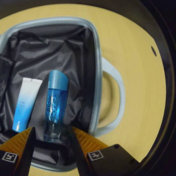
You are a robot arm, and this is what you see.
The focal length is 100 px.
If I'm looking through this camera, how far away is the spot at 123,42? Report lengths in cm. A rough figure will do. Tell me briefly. Relative to the camera, the spot at 123,42 sits at a depth of 31 centimetres.
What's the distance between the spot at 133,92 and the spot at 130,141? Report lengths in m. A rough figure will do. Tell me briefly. The 3D distance between the spot at 133,92 and the spot at 130,141 comes to 0.15 metres.
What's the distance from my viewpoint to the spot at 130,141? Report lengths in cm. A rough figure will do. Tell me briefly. In this image, the depth of the spot at 130,141 is roughly 25 centimetres.
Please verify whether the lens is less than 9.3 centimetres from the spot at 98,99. no
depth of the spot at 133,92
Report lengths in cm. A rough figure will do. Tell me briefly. The spot at 133,92 is at a depth of 28 centimetres.
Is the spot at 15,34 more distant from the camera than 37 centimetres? no
